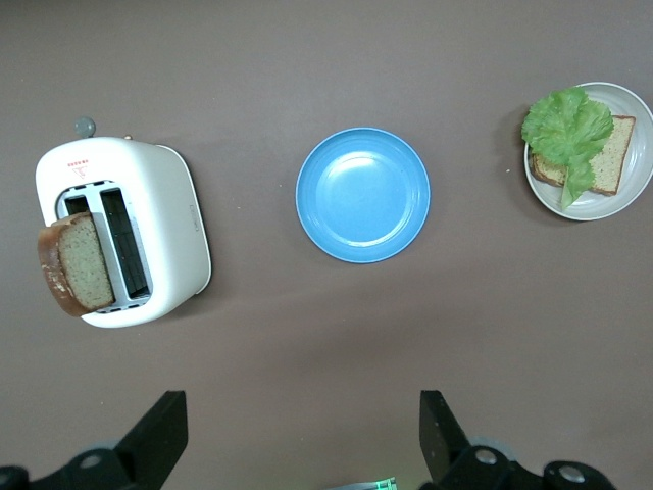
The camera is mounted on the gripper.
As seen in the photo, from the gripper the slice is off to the left.
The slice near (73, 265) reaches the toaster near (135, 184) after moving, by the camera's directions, 4.5 centimeters to the right, 9.1 centimeters up and 3.9 centimeters forward.
